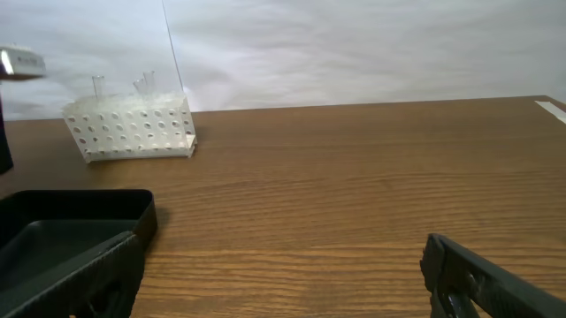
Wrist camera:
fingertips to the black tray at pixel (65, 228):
36.4 centimeters.
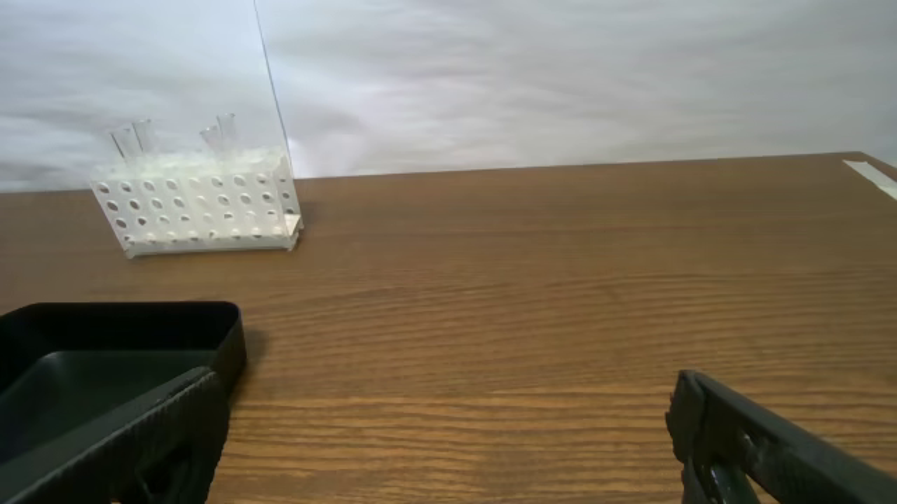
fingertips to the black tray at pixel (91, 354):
37.6 centimeters.
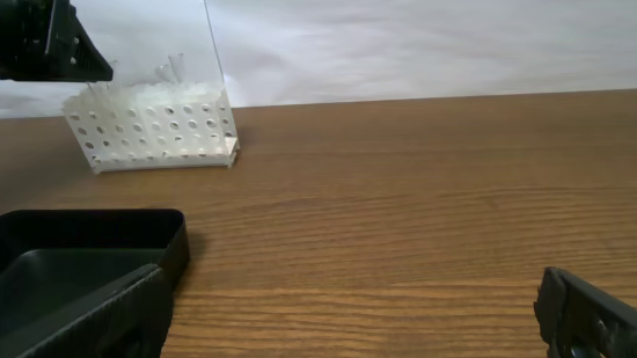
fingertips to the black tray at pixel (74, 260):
36.1 centimeters.
